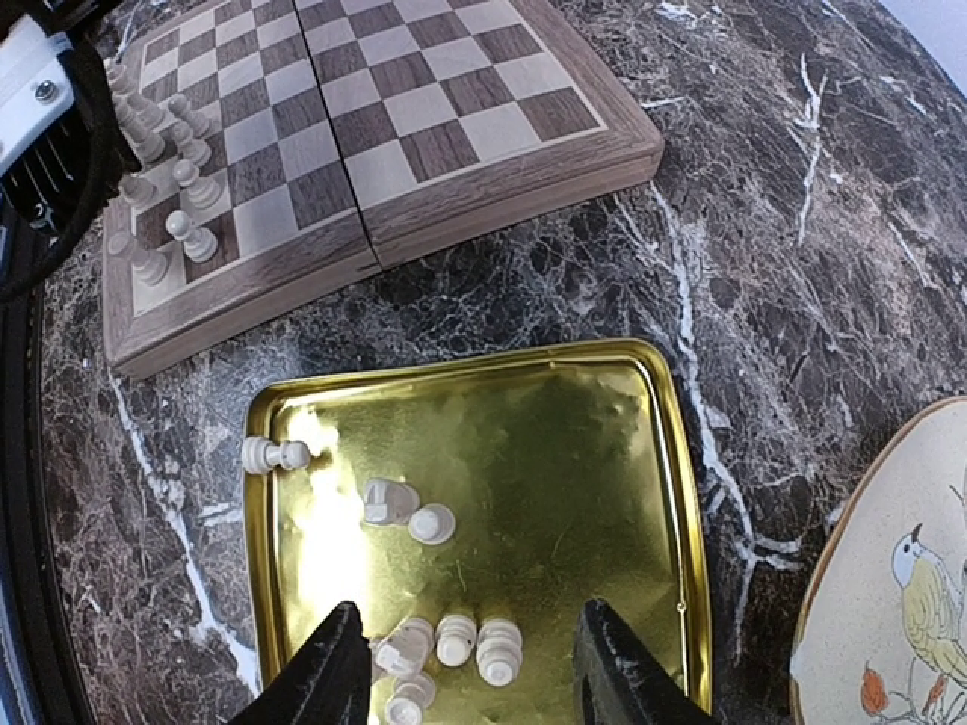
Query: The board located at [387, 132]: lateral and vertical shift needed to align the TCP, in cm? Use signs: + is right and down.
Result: [-4.0, -8.8]
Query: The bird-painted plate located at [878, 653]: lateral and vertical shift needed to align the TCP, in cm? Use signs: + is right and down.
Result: [+17.6, +9.0]
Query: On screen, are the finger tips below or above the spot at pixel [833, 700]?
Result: above
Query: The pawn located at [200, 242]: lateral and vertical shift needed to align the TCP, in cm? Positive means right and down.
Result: [-12.3, -4.7]
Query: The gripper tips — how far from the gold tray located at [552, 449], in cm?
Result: 11.2
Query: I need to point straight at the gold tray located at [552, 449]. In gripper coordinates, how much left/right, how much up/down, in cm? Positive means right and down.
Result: [+3.2, +2.9]
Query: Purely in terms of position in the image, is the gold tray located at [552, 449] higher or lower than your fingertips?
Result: higher
